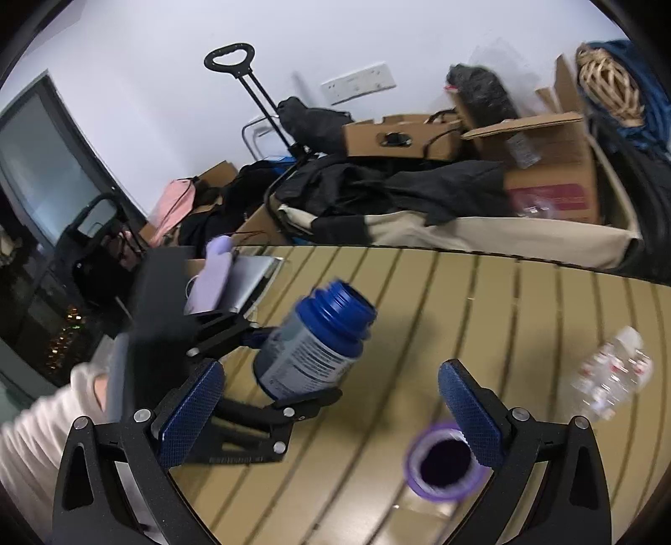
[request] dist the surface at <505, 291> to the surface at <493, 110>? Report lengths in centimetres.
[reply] 38.6 centimetres
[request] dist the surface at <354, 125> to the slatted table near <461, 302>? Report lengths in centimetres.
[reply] 37.8 centimetres
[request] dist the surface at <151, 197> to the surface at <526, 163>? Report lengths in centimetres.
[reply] 183.7 centimetres
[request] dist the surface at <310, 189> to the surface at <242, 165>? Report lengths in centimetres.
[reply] 79.8 centimetres
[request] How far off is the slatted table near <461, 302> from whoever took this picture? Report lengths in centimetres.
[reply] 27.4 centimetres
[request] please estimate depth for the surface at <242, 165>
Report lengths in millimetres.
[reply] 1158 millimetres
